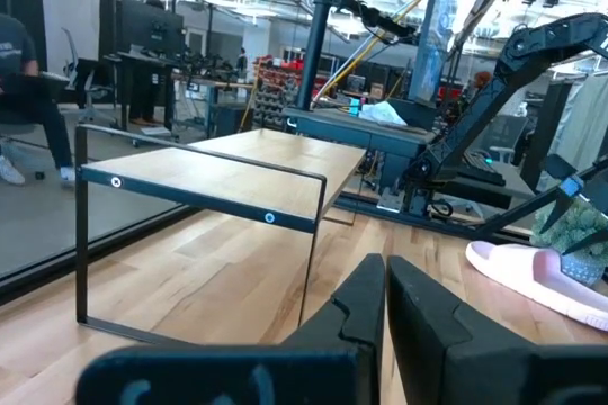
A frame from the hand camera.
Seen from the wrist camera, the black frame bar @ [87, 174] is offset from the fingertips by 22.7 cm left.
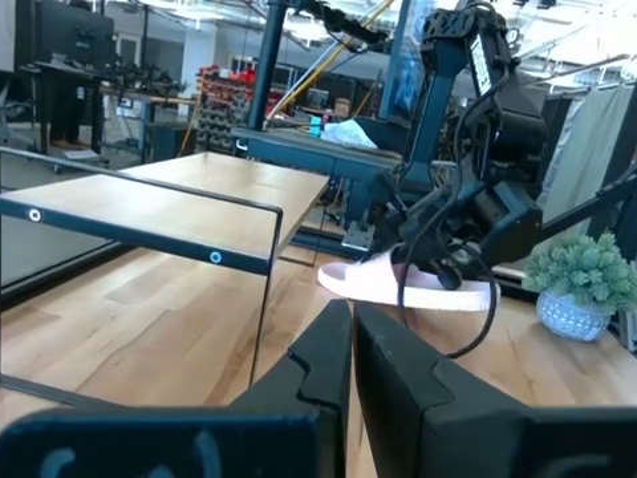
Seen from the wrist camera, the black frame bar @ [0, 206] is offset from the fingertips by 22.7 cm left.
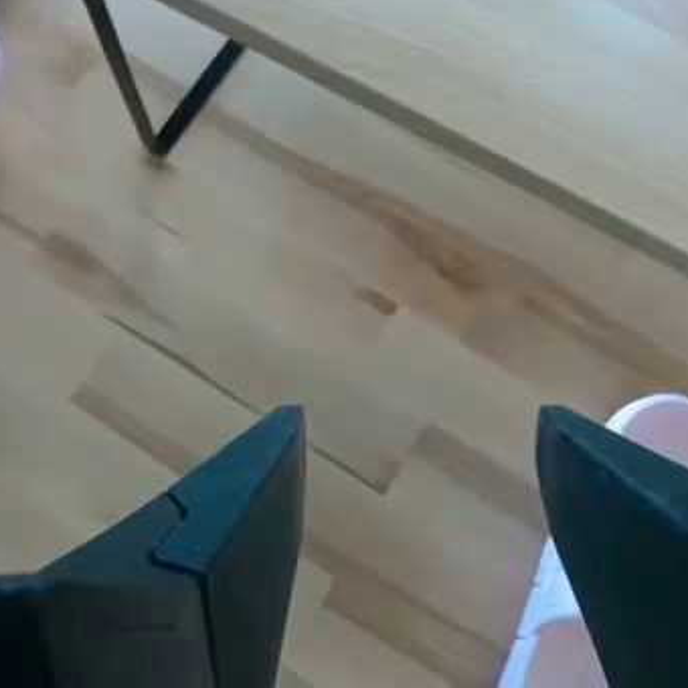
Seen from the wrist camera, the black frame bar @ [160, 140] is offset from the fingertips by 13.0 cm left.
